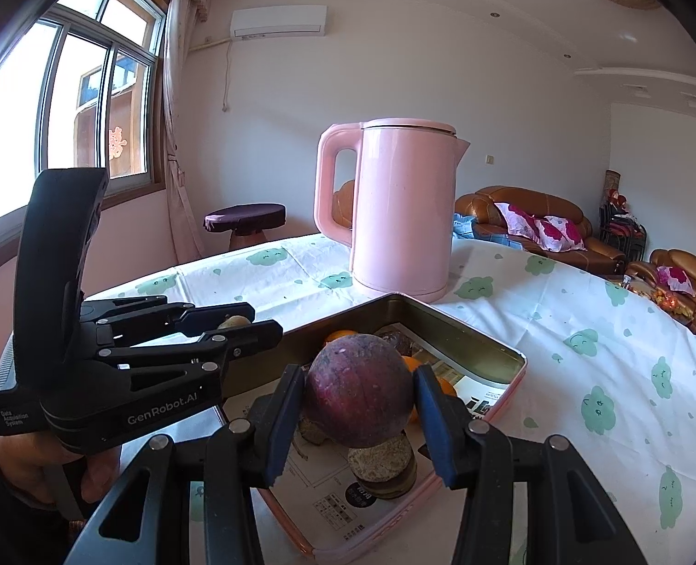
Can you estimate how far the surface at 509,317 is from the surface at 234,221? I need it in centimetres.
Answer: about 181.3 cm
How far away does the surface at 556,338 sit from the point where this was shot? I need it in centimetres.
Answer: about 27.3 cm
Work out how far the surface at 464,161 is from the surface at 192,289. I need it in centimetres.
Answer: about 273.5 cm
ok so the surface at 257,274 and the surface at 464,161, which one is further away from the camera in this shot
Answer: the surface at 464,161
